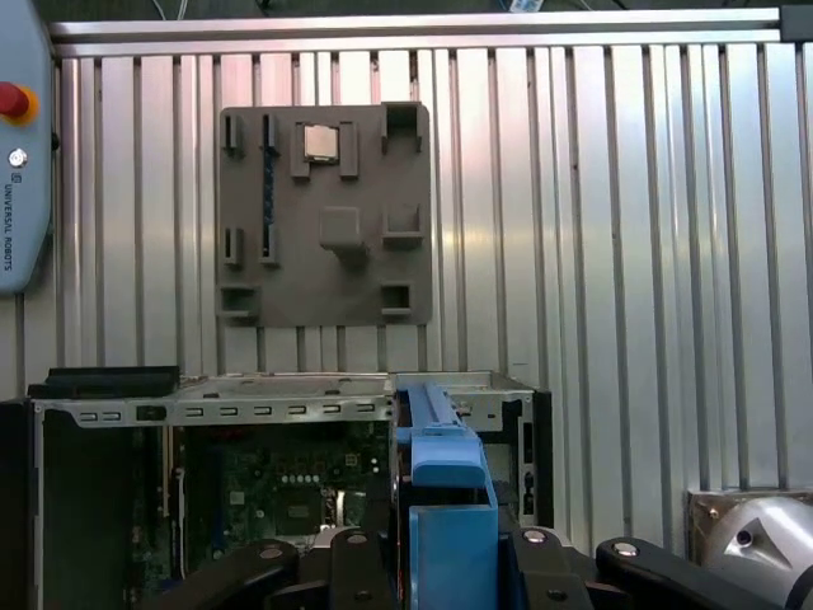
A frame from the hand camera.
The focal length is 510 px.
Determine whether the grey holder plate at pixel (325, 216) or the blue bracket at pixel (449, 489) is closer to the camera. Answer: The blue bracket
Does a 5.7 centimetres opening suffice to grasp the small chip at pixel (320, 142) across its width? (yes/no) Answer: Yes
